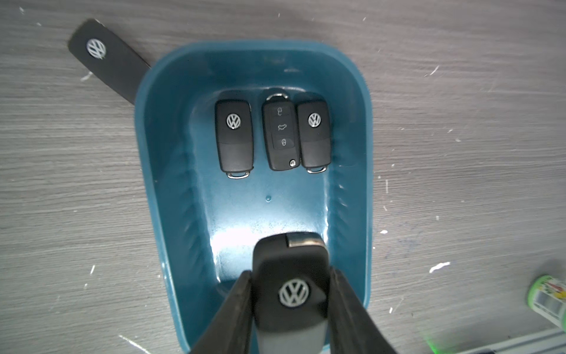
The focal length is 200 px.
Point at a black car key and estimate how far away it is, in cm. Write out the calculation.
Position in the image: (234, 137)
Endpoints: (216, 140), (252, 138)
Span in the image = sqrt((252 - 216)^2 + (140 - 138)^2) = 36 px
True span: about 3.1 cm
Distance = focal length * true span / span in the image = 200 * 3.1 / 36 = 17.2 cm
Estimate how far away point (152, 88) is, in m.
0.12
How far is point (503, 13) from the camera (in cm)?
23.7
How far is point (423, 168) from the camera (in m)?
0.25
